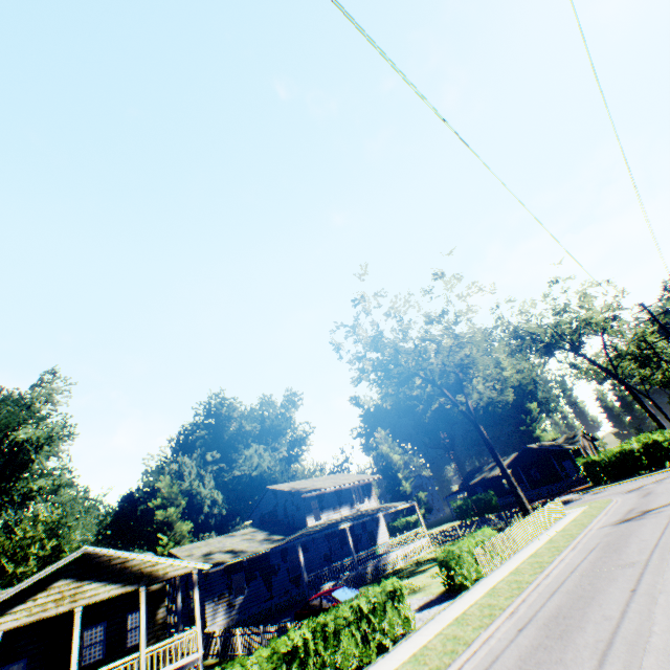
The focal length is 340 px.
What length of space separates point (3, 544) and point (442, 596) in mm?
81809

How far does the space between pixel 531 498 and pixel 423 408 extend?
94.5ft

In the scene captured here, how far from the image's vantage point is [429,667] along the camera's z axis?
9.52 m

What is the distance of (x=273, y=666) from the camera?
371 inches

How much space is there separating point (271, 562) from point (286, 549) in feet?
5.62

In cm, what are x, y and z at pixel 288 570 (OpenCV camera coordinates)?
(-391, 1974, 2814)

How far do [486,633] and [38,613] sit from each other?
57.1 feet

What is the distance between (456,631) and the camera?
444 inches

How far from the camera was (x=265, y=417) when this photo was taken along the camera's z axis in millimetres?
60656

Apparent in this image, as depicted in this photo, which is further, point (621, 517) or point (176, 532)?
point (176, 532)

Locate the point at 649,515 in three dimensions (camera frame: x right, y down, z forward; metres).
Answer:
(16.95, 9.73, 18.05)

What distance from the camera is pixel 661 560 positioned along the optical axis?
38.4 ft

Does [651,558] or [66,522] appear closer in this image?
[651,558]

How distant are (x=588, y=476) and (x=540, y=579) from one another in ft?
108

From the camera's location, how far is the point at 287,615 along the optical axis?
80.9 ft

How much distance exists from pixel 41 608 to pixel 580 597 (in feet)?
67.8

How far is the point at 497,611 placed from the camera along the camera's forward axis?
11789 mm

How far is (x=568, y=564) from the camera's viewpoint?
14.6 meters

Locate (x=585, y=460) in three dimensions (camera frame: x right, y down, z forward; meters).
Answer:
(29.21, 14.58, 39.03)

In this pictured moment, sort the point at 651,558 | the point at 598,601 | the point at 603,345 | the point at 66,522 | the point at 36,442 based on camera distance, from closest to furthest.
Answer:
the point at 598,601
the point at 651,558
the point at 36,442
the point at 603,345
the point at 66,522

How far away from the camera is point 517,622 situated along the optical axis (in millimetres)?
10766

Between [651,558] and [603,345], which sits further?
[603,345]

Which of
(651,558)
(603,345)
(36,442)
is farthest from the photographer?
(603,345)
